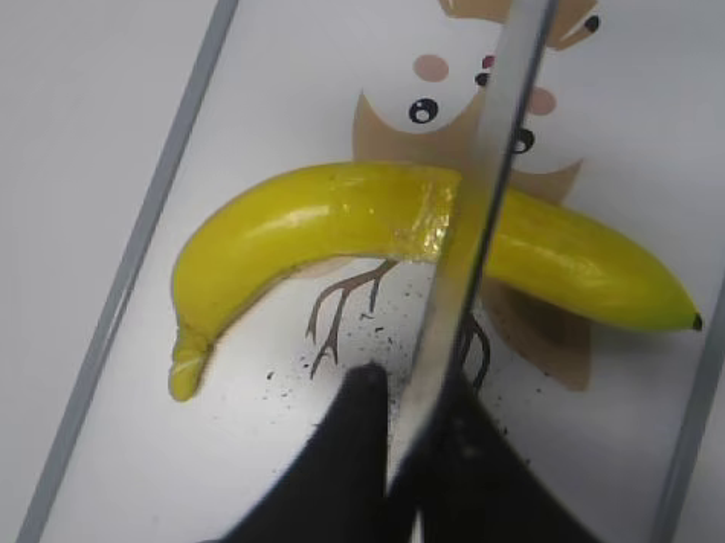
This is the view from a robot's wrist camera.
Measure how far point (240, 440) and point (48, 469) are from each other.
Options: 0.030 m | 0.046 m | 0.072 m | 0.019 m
0.072 m
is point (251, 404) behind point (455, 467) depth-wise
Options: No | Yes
Yes
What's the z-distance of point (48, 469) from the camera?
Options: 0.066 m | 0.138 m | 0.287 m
0.287 m
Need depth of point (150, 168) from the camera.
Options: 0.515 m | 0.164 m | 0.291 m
0.291 m
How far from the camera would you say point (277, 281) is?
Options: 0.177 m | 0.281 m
0.281 m
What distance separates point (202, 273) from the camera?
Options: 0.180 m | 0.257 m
0.257 m
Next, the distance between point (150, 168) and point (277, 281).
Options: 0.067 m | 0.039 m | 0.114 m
0.067 m
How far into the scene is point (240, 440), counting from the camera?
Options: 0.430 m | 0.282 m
0.282 m
